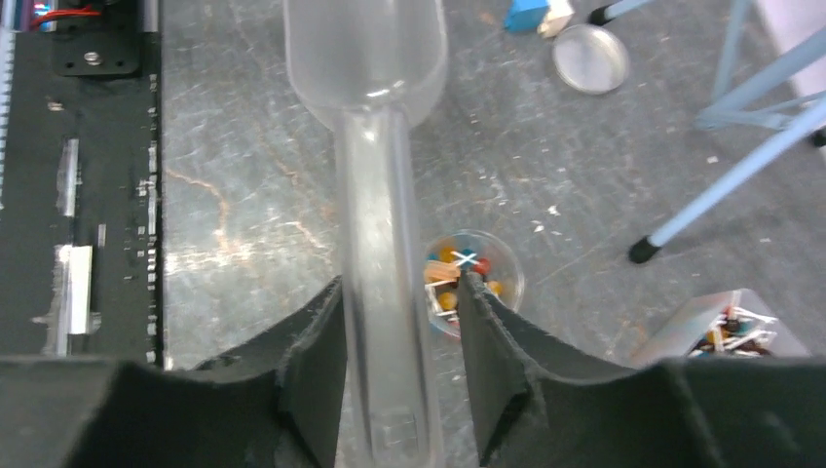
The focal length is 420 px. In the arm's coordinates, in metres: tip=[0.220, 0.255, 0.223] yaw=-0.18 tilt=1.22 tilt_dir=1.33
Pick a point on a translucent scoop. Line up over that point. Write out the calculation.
Translucent scoop: at (365, 44)
Going straight down, the gripper lands at: (406, 282)
Error right in the image ≈ -0.019 m
Error up in the image ≈ 0.075 m
Image right, in the arm's axes = (cos(yaw), sin(yaw)) = (cos(-0.18), sin(-0.18)) = (0.984, -0.179)
Image up, in the arm's axes = (-sin(yaw), cos(yaw)) = (0.179, 0.984)
Move = error right × image right + error up × image up = -0.019 × (0.984, -0.179) + 0.075 × (0.179, 0.984) = (-0.005, 0.077) m
Goal = tip + move = (0.220, 0.255) + (-0.005, 0.077) = (0.215, 0.332) m
Distance to move = √((-0.005)² + 0.077²) = 0.077 m
Lined up before the move (within 0.02 m)? 0.077 ≥ 0.02, so no
